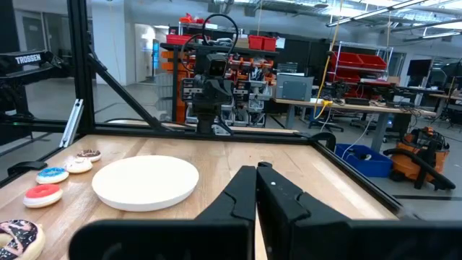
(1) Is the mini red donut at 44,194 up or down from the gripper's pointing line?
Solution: Move the gripper down.
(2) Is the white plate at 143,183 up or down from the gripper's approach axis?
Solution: You'd move down.
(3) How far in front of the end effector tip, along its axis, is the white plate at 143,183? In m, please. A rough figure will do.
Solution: 0.28 metres in the pointing direction.
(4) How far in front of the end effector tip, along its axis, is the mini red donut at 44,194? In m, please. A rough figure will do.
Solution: 0.21 metres in the pointing direction.
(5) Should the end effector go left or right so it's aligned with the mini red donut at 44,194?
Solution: Confirmed: left.
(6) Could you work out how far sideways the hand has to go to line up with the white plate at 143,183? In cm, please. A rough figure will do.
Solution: My estimate is 18 centimetres to the left.
